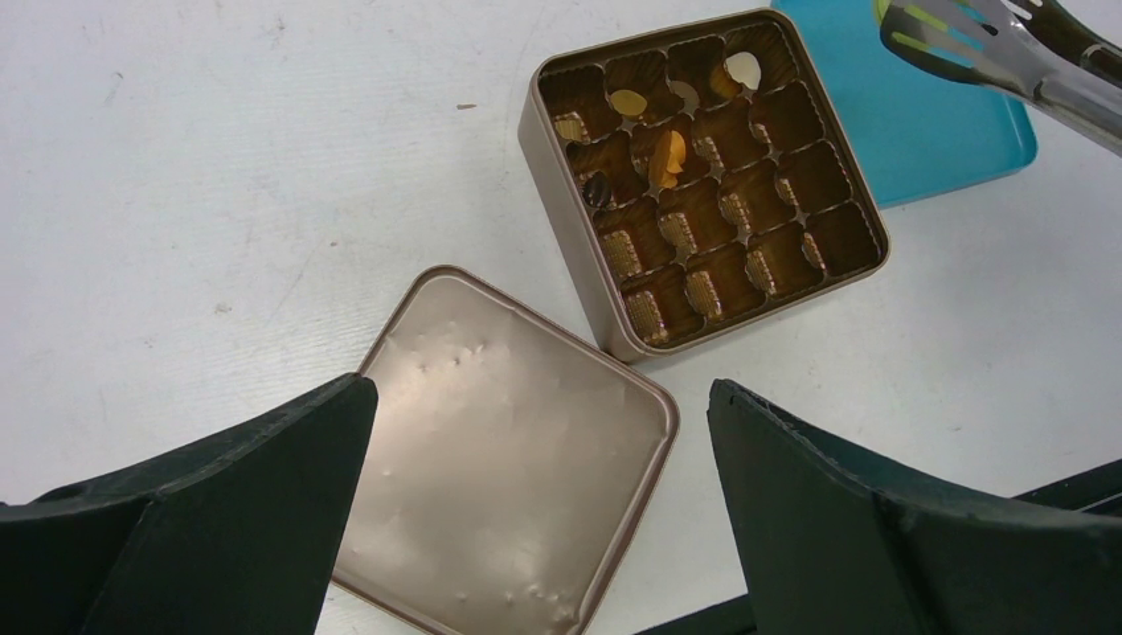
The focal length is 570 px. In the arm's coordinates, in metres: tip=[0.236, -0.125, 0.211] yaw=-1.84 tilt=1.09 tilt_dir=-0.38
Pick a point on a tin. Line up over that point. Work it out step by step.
Tin: pixel (559, 185)
Where the gripper would land: (482, 415)
Error right in the picture ≈ 0.038 m
Error up in the picture ≈ 0.131 m
Picture right, in the arm's axes = (cos(yaw), sin(yaw)) = (cos(-1.84), sin(-1.84)) = (-0.266, -0.964)
Picture up, in the arm's axes = (-sin(yaw), cos(yaw)) = (0.964, -0.266)
Move = error right × picture right + error up × picture up = 0.038 × (-0.266, -0.964) + 0.131 × (0.964, -0.266) = (0.116, -0.071) m
New position = tip + move = (0.236, -0.125) + (0.116, -0.071) = (0.352, -0.196) m
Length of the move = √(0.116² + (-0.071)²) = 0.136 m
Lined up to begin with (within 0.02 m)? 0.136 ≥ 0.02, so no
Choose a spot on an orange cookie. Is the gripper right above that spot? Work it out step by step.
Orange cookie: pixel (668, 156)
Where the gripper would land: (482, 415)
Error right in the picture ≈ 0.104 m
Error up in the picture ≈ 0.153 m
Picture right, in the arm's axes = (cos(yaw), sin(yaw)) = (cos(-1.84), sin(-1.84)) = (-0.266, -0.964)
Picture up, in the arm's axes = (-sin(yaw), cos(yaw)) = (0.964, -0.266)
Move = error right × picture right + error up × picture up = 0.104 × (-0.266, -0.964) + 0.153 × (0.964, -0.266) = (0.120, -0.141) m
New position = tip + move = (0.236, -0.125) + (0.120, -0.141) = (0.356, -0.266) m
Length of the move = √(0.120² + (-0.141)²) = 0.185 m
Lined up (within 0.02 m)? 0.185 ≥ 0.02, so no
